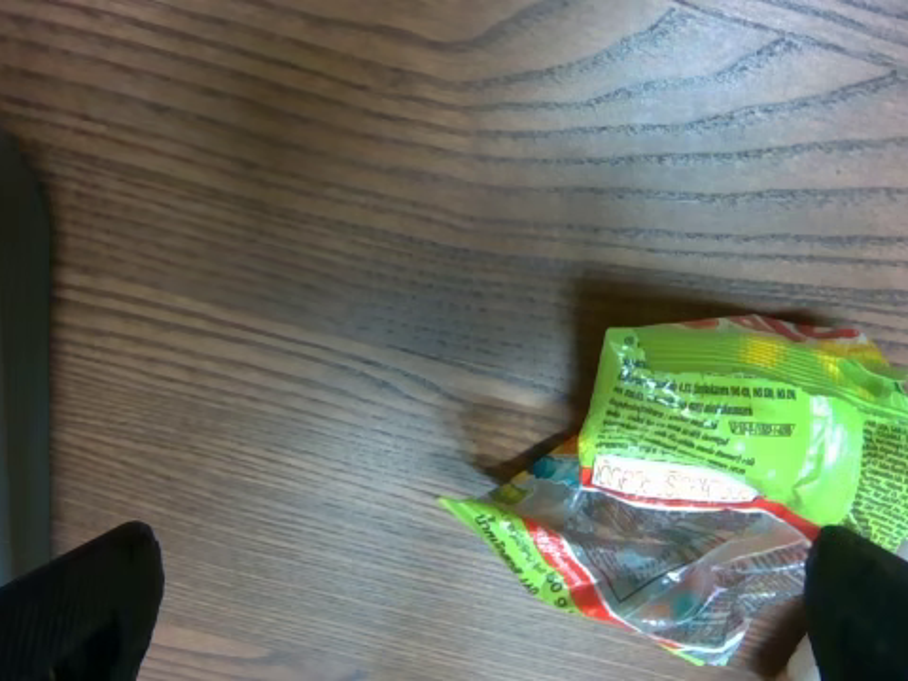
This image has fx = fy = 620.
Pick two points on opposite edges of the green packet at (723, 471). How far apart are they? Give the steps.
Physical span ≈ 12.3 cm
Endpoints: (582, 613), (860, 335)
Span in pixels = √((860 - 582)² + (613 - 335)²) = 393 px
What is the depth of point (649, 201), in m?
0.189
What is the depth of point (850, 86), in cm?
17.3
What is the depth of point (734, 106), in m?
0.177
